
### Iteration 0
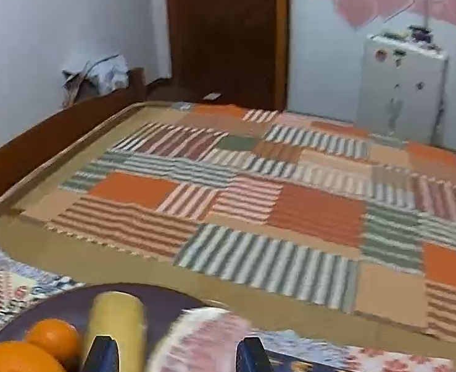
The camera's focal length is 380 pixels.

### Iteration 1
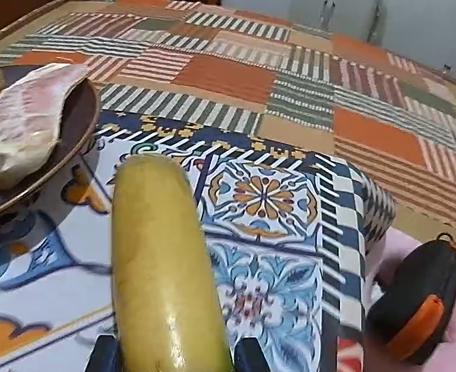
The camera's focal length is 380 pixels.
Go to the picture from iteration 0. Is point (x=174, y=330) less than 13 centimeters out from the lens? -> no
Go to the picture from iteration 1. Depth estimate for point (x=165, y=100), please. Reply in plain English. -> The estimated depth of point (x=165, y=100) from the camera is 64.5 centimeters.
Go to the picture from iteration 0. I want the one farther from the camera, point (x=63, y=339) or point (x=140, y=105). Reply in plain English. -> From the camera's viewpoint, the farther of point (x=63, y=339) and point (x=140, y=105) is point (x=140, y=105).
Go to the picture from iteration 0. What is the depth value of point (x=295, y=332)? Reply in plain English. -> The camera is separated from point (x=295, y=332) by 48.3 centimeters.
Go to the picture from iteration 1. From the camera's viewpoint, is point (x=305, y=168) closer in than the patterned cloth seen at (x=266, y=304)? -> no
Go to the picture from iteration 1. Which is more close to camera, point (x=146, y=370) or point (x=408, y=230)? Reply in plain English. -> Between point (x=146, y=370) and point (x=408, y=230), the one that comes first in depth is point (x=146, y=370).
